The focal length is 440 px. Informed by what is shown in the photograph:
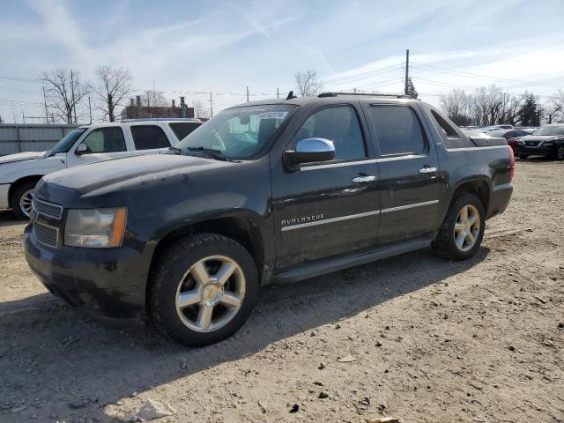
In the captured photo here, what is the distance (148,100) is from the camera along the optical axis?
56531 millimetres

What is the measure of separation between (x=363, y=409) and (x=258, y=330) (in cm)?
119

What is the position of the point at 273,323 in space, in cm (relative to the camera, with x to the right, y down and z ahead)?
(-7, 92, 363)

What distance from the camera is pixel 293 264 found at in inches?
146

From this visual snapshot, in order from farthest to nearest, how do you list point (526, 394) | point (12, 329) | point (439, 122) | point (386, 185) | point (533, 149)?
point (533, 149), point (439, 122), point (386, 185), point (12, 329), point (526, 394)

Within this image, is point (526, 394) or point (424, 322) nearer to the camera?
point (526, 394)

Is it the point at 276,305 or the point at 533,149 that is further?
the point at 533,149

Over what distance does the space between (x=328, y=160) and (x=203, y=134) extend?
134 cm

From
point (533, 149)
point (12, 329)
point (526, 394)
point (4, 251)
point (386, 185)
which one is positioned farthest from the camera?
point (533, 149)

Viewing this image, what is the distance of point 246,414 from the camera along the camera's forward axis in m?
2.49

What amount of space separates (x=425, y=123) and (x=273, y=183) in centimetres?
216

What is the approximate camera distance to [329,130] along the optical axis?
395cm

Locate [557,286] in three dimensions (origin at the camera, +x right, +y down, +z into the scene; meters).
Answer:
(2.70, 0.74, 4.36)

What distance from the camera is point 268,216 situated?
341 cm

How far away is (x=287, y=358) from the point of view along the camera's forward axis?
10.2 feet

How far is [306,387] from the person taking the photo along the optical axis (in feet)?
8.99

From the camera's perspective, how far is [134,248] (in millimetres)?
2863

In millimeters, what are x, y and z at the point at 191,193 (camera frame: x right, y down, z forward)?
(-623, -125, 3066)

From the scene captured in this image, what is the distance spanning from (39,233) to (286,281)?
1902 mm

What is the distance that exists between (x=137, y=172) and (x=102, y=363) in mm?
1343

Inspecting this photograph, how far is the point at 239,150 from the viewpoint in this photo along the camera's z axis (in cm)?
369

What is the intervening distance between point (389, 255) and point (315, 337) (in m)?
1.33

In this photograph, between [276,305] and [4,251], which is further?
[4,251]
